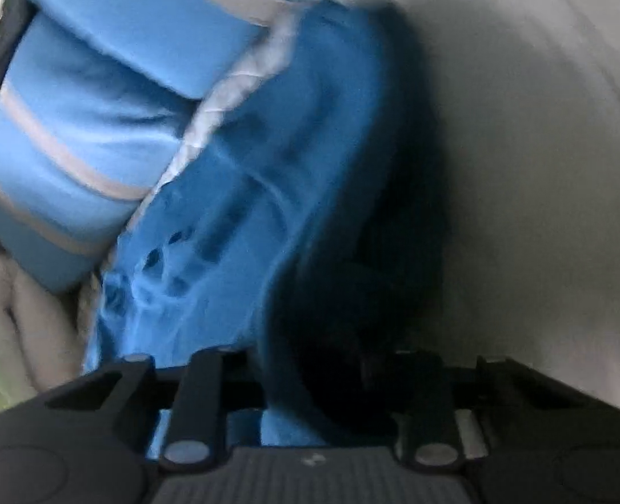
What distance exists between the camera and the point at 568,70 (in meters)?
0.144

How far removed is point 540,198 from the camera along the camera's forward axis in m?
0.148

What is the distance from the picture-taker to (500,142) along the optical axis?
0.168 meters

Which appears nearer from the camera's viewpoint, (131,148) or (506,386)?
(506,386)

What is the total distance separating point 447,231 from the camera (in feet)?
0.560

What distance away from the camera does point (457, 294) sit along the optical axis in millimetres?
170

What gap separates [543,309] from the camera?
138 mm

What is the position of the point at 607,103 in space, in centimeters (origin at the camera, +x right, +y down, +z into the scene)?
(11.6, -5.6, 12.8)

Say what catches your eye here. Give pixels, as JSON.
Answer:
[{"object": "blue garment", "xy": [314, 162]}]

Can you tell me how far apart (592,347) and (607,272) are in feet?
0.086

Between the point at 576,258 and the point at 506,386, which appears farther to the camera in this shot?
the point at 576,258

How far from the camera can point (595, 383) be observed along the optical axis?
0.116 metres

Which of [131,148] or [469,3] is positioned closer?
[469,3]

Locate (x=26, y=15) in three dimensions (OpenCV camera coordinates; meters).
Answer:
(-0.406, -0.330, 0.435)

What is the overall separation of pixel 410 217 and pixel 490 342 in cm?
6.1

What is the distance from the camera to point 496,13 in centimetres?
18.1

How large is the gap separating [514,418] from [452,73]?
186 millimetres

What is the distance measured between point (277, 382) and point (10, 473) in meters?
0.064
